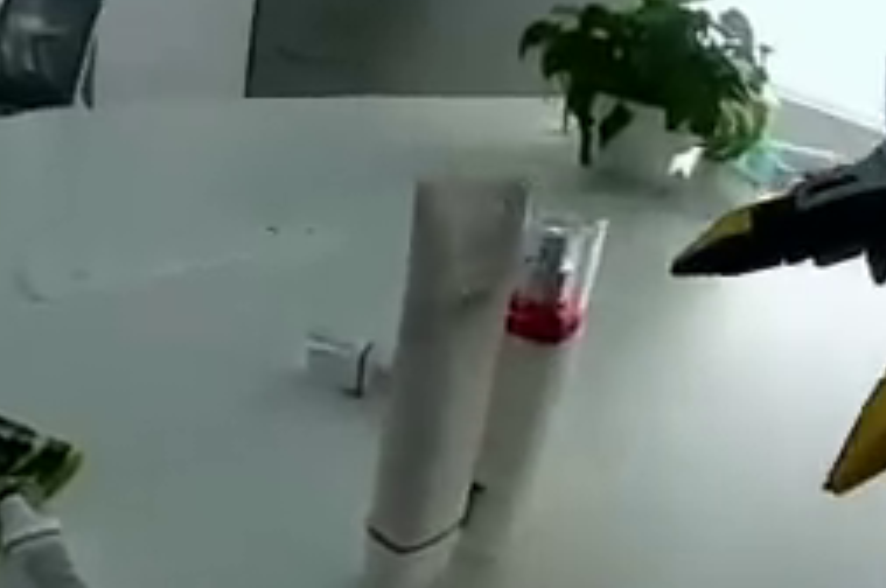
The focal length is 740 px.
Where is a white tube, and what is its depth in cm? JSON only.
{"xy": [467, 225], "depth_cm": 23.5}
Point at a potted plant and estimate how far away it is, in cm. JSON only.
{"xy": [660, 75], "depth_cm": 97.5}
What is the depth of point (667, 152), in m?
1.03
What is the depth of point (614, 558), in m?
0.34
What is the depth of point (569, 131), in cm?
139.3
